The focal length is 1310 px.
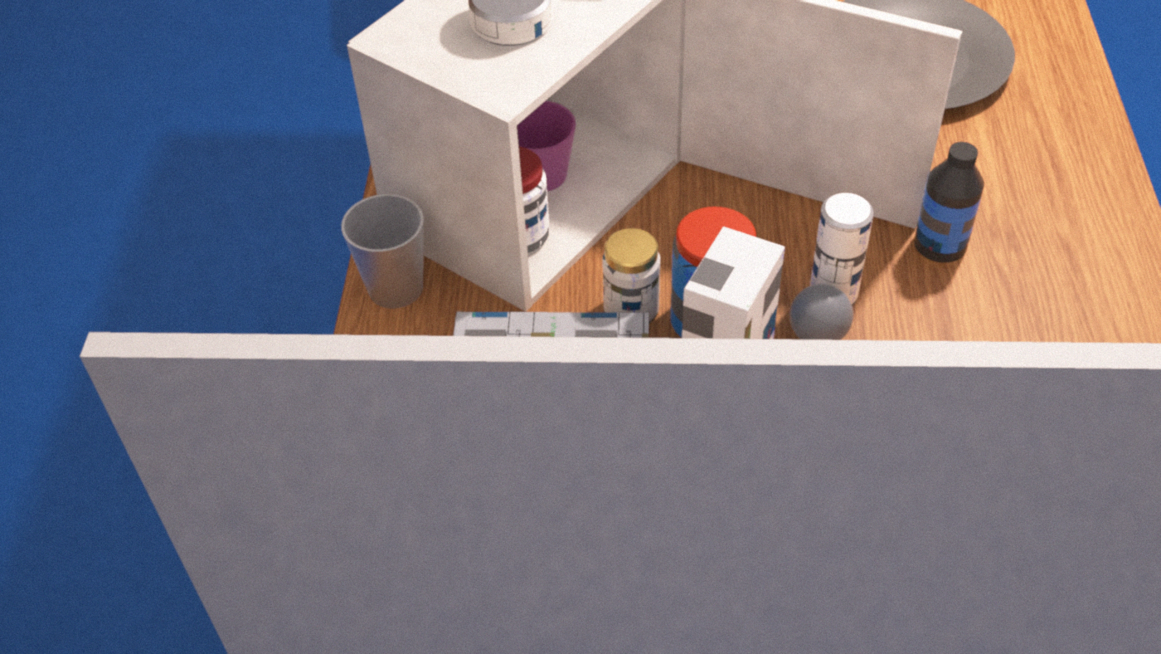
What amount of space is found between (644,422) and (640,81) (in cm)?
78.3

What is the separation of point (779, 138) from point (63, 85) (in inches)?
91.98

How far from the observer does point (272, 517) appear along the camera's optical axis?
94.7cm

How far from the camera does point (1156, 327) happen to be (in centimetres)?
140.3

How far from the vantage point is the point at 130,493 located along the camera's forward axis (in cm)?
243.3

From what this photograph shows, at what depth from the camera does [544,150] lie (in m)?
1.491

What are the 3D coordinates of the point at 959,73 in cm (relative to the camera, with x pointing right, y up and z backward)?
(49.0, 32.7, -169.0)

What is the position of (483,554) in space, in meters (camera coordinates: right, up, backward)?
(-0.072, -0.170, -0.975)

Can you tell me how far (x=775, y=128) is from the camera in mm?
1495

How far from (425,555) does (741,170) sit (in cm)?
75.3

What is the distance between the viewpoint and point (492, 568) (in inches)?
38.92

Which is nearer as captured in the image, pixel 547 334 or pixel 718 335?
pixel 718 335

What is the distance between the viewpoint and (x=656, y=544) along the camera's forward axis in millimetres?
954

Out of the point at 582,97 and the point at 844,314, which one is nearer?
the point at 844,314

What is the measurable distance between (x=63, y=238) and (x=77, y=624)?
0.986 m

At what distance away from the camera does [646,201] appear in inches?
61.28

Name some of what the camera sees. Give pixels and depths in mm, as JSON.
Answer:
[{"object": "can", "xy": [842, 243], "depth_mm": 1348}, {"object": "bottle", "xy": [949, 206], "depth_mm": 1412}]

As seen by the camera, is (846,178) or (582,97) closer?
(846,178)
